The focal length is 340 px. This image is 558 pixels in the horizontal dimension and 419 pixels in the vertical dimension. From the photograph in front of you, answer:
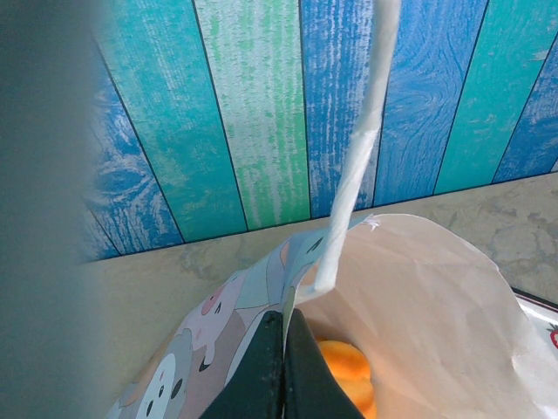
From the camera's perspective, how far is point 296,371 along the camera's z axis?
62mm

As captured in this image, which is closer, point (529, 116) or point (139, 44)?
point (139, 44)

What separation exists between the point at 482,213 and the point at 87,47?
50.3cm

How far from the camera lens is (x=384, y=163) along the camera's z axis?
460mm

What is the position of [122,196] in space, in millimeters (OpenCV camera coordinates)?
(-200, -17, 430)

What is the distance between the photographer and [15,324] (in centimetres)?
40.0

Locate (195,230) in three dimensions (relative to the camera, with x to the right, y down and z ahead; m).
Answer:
(-0.121, 0.029, 0.488)

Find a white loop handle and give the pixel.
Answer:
[357, 148]

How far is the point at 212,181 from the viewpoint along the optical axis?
436 millimetres

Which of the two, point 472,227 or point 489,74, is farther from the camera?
point 472,227

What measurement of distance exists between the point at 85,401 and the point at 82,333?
0.080 metres

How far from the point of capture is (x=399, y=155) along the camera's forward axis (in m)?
0.455

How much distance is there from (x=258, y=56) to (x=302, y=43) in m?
0.045

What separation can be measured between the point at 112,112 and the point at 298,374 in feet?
1.201

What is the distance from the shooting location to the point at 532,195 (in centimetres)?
47.6

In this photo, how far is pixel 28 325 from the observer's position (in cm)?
40.4

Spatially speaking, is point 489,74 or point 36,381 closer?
point 36,381

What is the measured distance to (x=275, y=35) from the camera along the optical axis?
1.073ft
